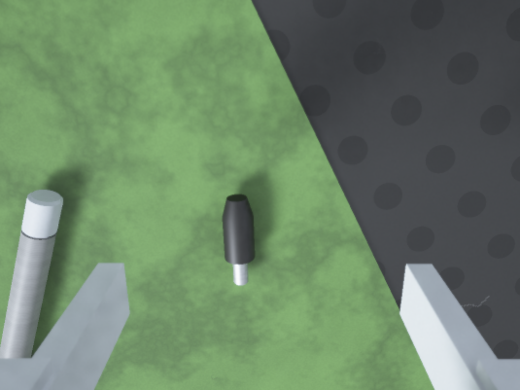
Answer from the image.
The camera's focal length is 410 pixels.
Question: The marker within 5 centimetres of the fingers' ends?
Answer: nope

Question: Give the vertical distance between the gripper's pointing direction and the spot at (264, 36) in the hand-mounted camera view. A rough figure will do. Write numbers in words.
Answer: six centimetres up

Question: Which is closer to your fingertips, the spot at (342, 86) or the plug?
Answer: the plug

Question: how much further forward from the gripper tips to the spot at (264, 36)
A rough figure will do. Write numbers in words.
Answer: five centimetres

